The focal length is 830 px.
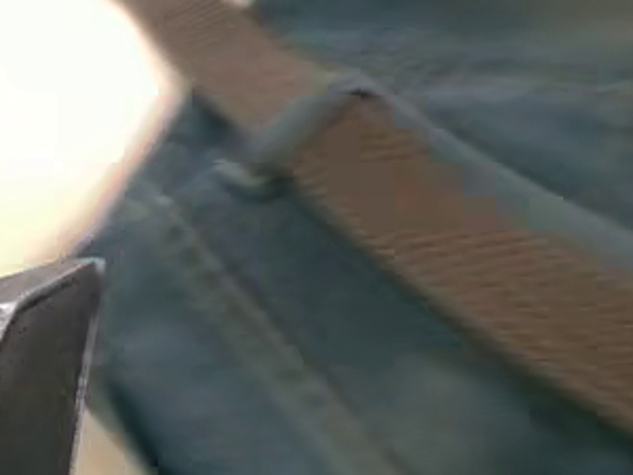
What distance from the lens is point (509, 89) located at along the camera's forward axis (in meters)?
0.24

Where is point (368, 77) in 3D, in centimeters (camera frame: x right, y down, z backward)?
(1.7, -5.2, -26.6)

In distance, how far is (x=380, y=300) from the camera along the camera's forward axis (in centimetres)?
20.3

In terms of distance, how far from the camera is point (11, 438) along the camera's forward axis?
0.07m

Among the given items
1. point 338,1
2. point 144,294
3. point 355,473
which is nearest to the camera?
point 355,473

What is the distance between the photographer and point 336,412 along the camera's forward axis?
18.6cm

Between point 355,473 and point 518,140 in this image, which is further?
point 518,140

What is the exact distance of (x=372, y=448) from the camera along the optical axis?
178mm

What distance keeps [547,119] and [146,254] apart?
0.379ft

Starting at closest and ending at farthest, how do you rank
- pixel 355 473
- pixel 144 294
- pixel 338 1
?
pixel 355 473 → pixel 144 294 → pixel 338 1

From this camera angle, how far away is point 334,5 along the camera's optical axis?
0.29 metres

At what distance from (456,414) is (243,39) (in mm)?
172

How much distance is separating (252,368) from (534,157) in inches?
3.59

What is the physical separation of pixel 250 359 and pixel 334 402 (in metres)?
0.02

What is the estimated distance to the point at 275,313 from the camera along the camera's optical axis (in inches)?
8.27

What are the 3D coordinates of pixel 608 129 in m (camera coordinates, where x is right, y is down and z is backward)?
(0.075, -0.028, -0.210)

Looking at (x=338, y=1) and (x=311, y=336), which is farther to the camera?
(x=338, y=1)

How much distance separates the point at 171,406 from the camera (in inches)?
7.60

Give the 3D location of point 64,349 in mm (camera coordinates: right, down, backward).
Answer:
(-27, 12, -90)

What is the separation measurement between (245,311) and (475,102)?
0.09m

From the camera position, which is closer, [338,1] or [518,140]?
[518,140]

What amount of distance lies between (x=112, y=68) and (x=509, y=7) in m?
0.16

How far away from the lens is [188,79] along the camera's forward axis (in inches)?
11.67
